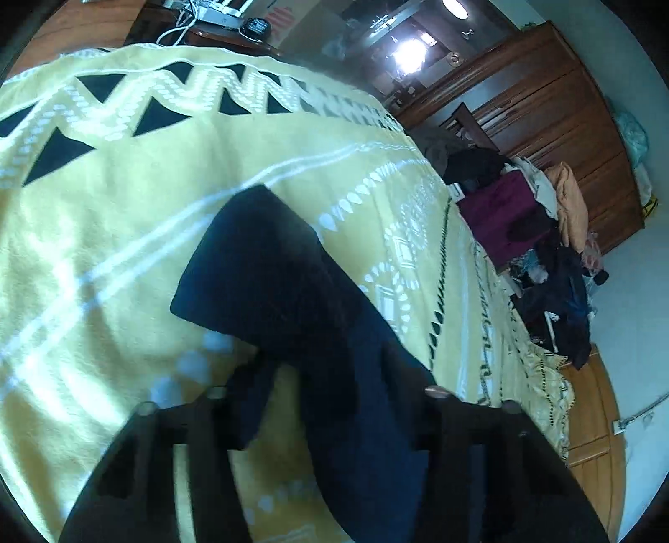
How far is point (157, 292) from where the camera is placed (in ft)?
0.313

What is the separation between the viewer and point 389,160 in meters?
0.488

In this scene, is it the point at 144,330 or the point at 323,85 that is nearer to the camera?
the point at 144,330

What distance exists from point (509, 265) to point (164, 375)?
1659 millimetres

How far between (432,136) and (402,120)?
35.3cm

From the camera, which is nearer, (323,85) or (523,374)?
(323,85)

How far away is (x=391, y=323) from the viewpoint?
23.6 centimetres

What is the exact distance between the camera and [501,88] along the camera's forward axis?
1.113 m

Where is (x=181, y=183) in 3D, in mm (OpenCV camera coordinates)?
(-83, -53, 116)

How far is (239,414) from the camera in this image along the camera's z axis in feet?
0.243

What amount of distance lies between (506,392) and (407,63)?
8.126 feet

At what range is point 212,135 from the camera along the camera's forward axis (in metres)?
0.142

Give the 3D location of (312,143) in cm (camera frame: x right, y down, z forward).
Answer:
(-2.5, -16.1, 27.4)

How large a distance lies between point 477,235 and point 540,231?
0.426 m

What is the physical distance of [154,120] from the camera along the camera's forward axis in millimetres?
102

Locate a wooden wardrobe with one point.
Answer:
[556,121]

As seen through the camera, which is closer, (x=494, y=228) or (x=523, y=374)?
(x=523, y=374)

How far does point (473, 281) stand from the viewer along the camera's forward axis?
600mm
